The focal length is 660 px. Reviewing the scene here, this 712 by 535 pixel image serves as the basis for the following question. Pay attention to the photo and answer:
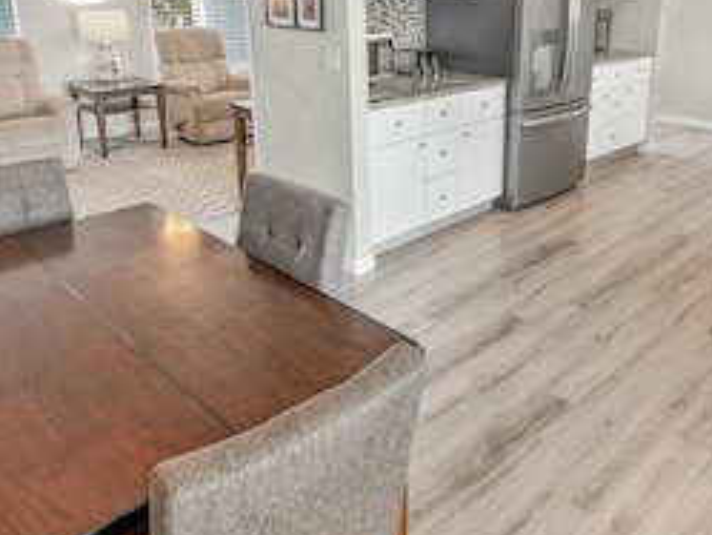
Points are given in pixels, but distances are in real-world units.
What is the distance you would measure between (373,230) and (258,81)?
1133 mm

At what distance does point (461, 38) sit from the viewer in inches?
166

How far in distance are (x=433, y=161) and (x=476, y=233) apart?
56 cm

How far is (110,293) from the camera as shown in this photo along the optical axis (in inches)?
71.0

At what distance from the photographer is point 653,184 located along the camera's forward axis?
4.83 m

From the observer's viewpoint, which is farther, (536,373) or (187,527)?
(536,373)

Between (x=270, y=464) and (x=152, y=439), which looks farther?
(x=152, y=439)

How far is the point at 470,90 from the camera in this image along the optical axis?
389cm

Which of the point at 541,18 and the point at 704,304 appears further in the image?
the point at 541,18

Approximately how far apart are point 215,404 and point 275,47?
2725 millimetres

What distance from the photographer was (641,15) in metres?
5.26

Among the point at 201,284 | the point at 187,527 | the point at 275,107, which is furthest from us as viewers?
the point at 275,107

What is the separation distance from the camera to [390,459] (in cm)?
118

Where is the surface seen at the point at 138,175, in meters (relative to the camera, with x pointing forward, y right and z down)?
(5.38, -1.69, -0.79)

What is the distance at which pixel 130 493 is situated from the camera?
3.86 feet

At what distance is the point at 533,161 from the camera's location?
14.2ft

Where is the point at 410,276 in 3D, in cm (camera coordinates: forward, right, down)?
(362, 31, 0)

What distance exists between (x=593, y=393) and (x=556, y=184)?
2.26 metres

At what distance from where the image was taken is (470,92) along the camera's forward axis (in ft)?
12.7

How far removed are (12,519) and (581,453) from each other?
1762 mm

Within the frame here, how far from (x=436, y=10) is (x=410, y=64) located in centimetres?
46

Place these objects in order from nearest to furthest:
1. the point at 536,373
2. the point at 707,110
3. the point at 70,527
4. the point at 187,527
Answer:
the point at 187,527
the point at 70,527
the point at 536,373
the point at 707,110

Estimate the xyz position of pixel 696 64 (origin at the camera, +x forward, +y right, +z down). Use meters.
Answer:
(6.10, 3.43, -2.04)
